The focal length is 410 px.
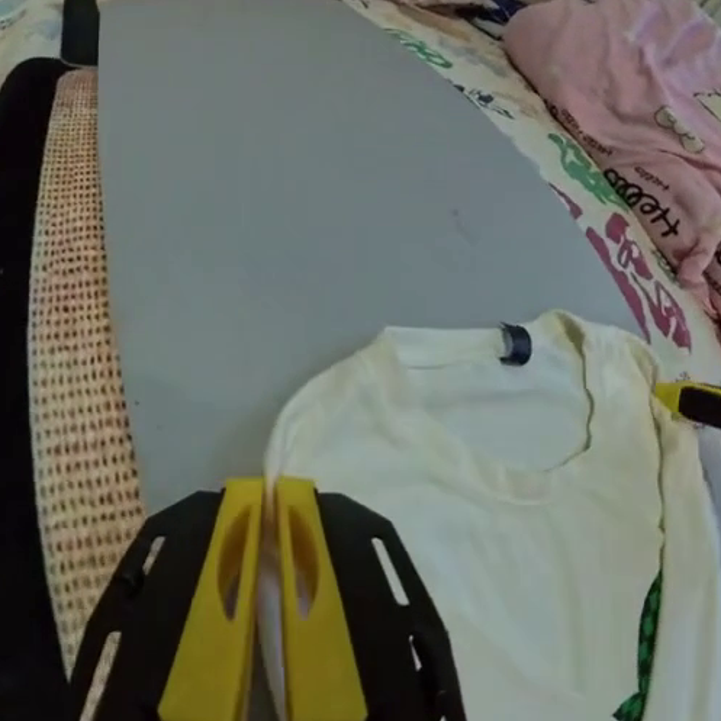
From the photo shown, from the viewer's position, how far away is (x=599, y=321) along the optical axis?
445 mm

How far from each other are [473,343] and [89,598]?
1.050ft

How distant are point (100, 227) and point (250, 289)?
0.138 metres

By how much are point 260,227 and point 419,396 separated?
0.609 feet

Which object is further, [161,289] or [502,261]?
[502,261]

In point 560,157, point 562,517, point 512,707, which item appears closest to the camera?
point 512,707

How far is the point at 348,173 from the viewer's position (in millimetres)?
407

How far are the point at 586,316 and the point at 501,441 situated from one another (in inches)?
9.19

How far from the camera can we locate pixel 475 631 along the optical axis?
221 millimetres

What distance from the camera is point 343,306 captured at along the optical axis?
308mm

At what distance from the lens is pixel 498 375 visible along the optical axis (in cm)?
32.6

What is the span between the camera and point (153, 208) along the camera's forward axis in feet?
1.001

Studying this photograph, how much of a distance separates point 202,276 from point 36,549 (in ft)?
0.705

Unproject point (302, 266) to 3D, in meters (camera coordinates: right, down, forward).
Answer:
(-0.043, -0.074, 0.318)

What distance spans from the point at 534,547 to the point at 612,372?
0.760 ft

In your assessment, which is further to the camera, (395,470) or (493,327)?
(493,327)

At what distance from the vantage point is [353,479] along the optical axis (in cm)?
24.0

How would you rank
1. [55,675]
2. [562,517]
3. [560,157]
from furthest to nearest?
[560,157] → [562,517] → [55,675]

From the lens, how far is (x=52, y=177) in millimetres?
295

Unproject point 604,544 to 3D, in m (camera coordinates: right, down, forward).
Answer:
(0.214, 0.136, 0.294)

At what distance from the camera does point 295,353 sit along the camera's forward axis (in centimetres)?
27.3

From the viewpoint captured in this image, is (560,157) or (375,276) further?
(560,157)

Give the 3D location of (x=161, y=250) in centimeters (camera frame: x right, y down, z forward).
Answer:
(-14.4, -9.1, 28.5)
